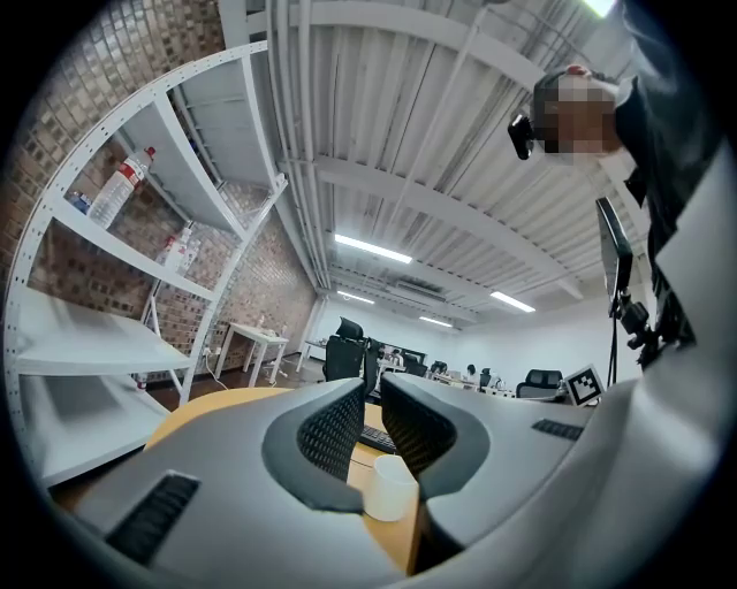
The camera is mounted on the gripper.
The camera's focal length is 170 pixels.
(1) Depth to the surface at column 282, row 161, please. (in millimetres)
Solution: 1517
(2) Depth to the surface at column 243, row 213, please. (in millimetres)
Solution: 1433
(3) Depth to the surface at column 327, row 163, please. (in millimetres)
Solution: 1648
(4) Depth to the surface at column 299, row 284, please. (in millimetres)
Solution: 3703
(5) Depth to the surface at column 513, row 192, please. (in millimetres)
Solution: 1434
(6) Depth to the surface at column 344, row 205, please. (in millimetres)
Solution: 2422
